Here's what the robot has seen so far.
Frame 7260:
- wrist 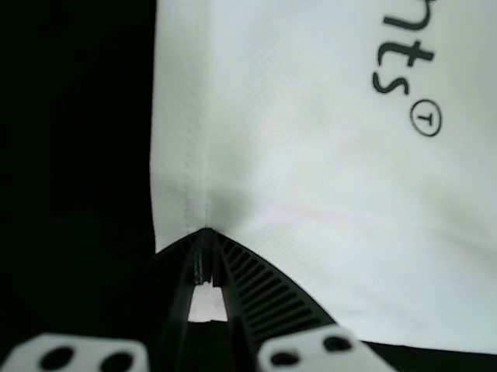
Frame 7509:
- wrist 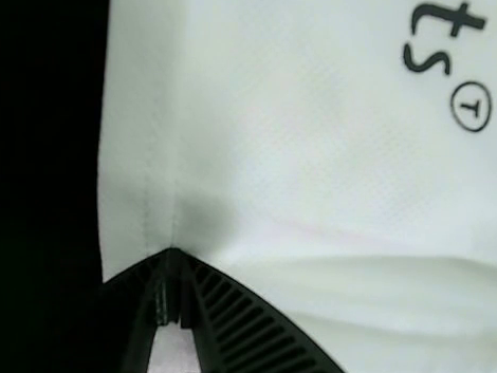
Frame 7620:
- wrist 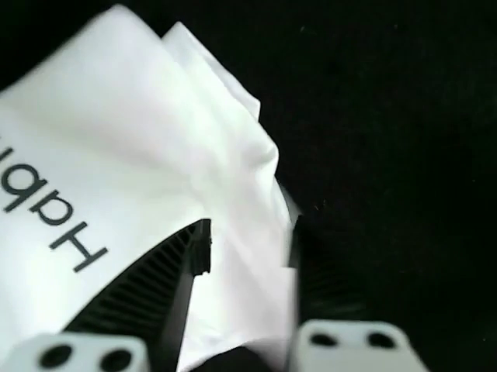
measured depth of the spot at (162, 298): 93 millimeters
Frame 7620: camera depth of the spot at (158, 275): 101 millimeters
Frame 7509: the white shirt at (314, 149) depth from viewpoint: 148 millimeters
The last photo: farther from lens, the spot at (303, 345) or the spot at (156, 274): the spot at (156, 274)
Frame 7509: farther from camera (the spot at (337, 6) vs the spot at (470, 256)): the spot at (470, 256)
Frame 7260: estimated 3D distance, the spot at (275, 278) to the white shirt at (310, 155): 55 millimeters
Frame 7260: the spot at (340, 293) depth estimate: 160 millimeters
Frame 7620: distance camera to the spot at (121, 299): 90 millimeters
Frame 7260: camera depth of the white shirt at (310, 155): 142 millimeters
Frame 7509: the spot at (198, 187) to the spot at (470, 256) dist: 98 millimeters
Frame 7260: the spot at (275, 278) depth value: 108 millimeters
